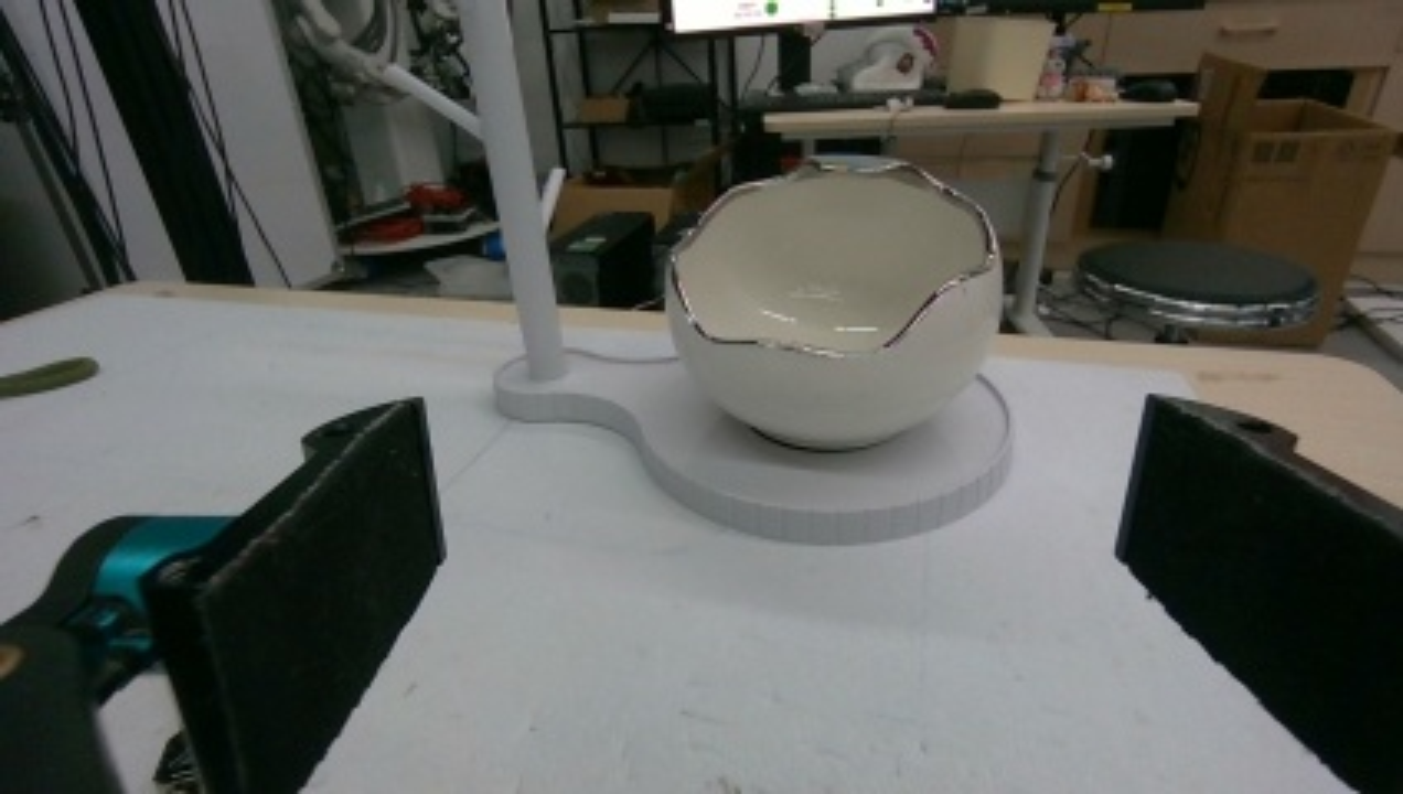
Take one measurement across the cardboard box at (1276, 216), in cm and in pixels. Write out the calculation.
Real span ≈ 46.1 cm
Edge pixels: (1174, 183), (1357, 243)
Apparent span = √((1357 − 1174)² + (243 − 183)²) = 193 px
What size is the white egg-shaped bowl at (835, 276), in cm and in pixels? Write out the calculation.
Real span ≈ 12.7 cm
Edge pixels: (666, 304), (1000, 304)
Apparent span = 1000 − 666 = 334 px
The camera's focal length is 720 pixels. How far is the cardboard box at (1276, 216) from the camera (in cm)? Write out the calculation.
Depth = focal length × real span / apparent span = 720 × 46.1 / 193 = 172.0 cm
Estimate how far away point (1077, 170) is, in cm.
218.1
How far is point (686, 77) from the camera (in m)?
2.957
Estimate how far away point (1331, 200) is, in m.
1.614
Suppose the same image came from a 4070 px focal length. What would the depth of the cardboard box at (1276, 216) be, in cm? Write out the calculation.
Depth = focal length × real span / apparent span = 4070 × 46.1 / 193 = 972.2 cm
